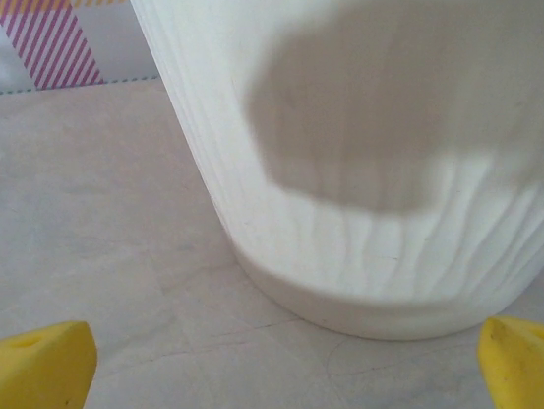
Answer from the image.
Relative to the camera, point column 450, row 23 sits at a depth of 82 mm.
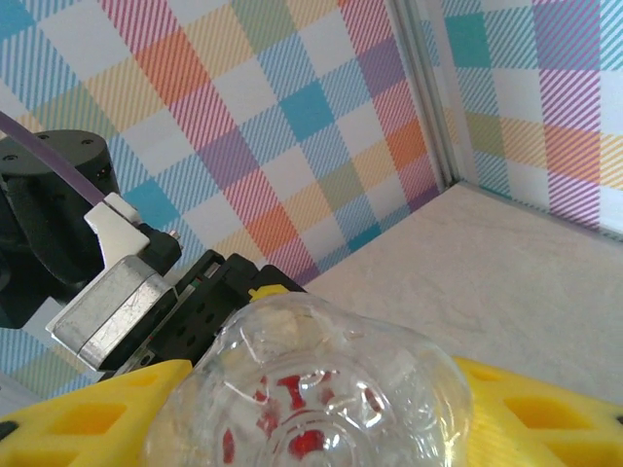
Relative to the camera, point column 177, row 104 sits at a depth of 635 mm.
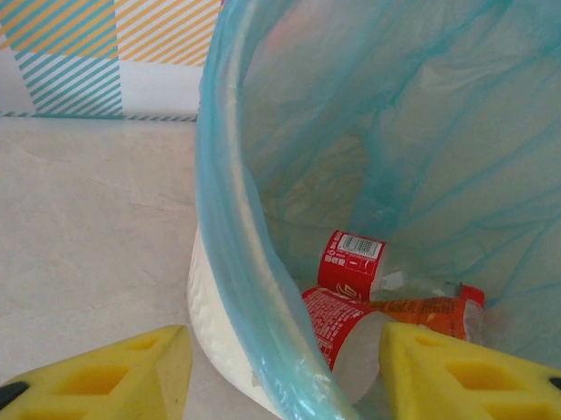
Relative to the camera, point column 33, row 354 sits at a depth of 301 mm.
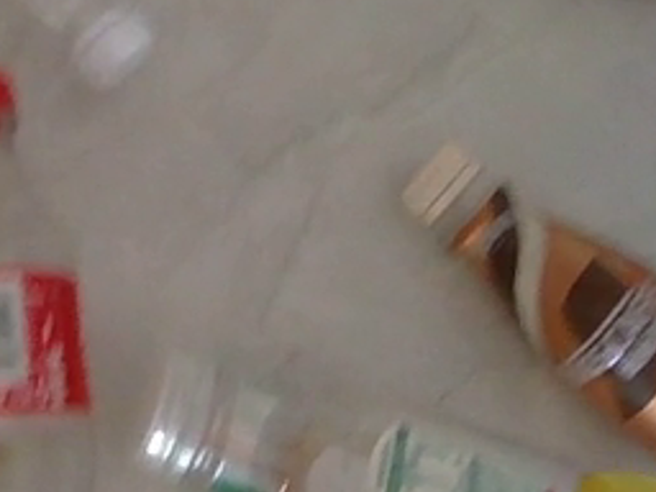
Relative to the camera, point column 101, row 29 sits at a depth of 368 mm.
